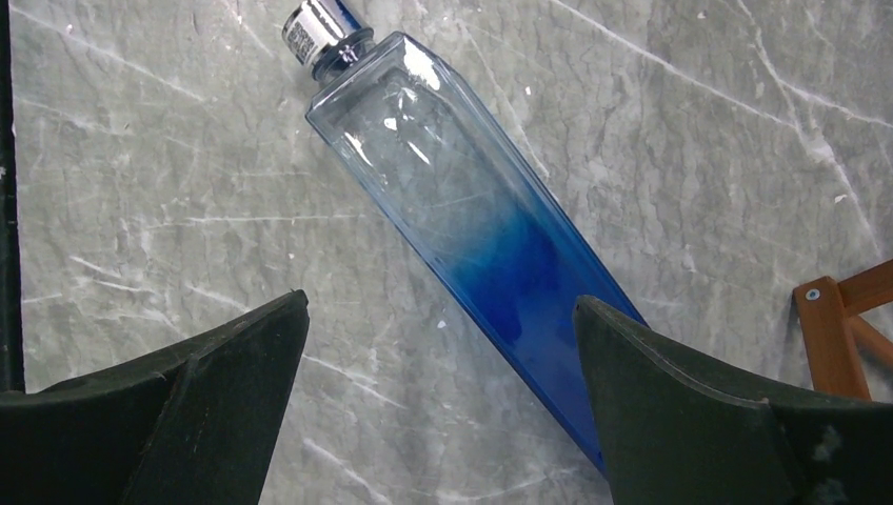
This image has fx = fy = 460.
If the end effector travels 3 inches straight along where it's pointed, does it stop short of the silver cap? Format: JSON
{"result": true}

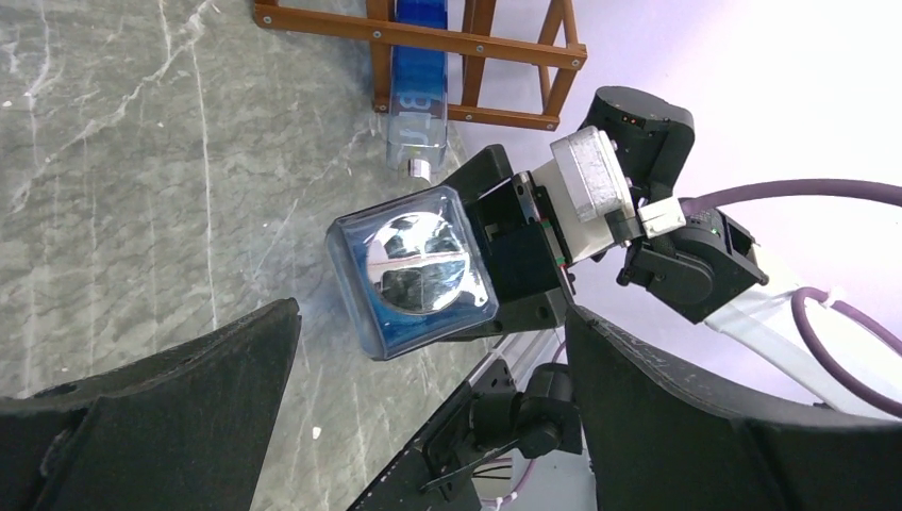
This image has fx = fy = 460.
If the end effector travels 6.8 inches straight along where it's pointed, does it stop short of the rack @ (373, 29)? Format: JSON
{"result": true}

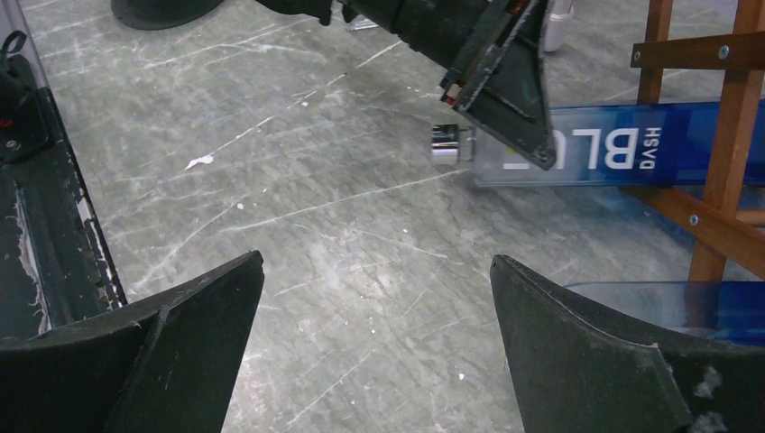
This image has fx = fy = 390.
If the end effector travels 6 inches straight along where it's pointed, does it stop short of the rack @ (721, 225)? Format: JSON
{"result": false}

